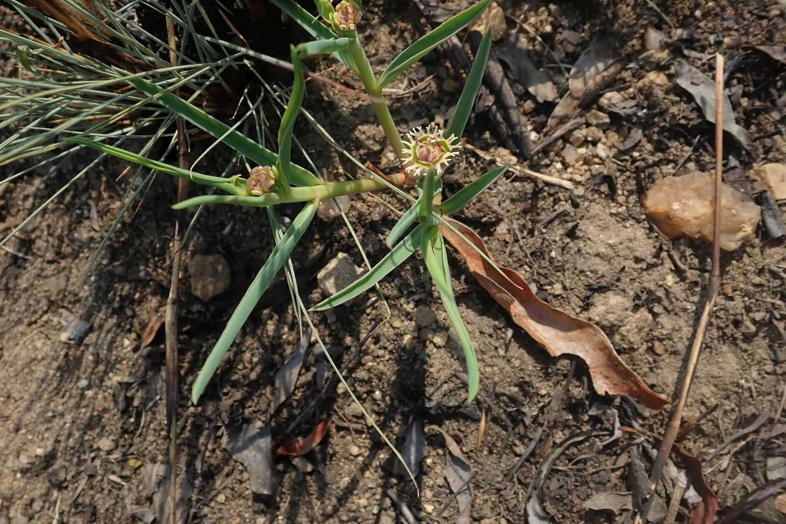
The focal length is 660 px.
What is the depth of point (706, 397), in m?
0.176
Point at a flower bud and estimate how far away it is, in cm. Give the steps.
Pixel: (428, 150)
Endpoints: (403, 158), (459, 142)
Apparent size = √((459 - 403)² + (158 - 142)²) = 58 px
Real size ≈ 1.3 cm
Depth = focal length · real size / apparent size = 660 · 1.3 / 58 = 14.8 cm
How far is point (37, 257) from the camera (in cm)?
20.6
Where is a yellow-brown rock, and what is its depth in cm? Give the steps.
Pixel: (697, 209)
Endpoints: (644, 196), (757, 224)
Apparent size = √((757 - 644)² + (224 - 196)²) = 116 px
Real size ≈ 3.1 cm
Depth = focal length · real size / apparent size = 660 · 3.1 / 116 = 17.6 cm
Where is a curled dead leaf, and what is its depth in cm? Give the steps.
Pixel: (552, 322)
Endpoints: (441, 227), (660, 407)
Apparent size = √((660 - 441)² + (407 - 227)²) = 283 px
Real size ≈ 7.6 cm
Depth = focal length · real size / apparent size = 660 · 7.6 / 283 = 17.7 cm
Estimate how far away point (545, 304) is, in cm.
17.7
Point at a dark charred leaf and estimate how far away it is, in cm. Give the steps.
Pixel: (710, 102)
Endpoints: (676, 61), (755, 154)
Apparent size = √((755 - 676)² + (154 - 61)²) = 122 px
Real size ≈ 3.3 cm
Depth = focal length · real size / apparent size = 660 · 3.3 / 122 = 17.9 cm
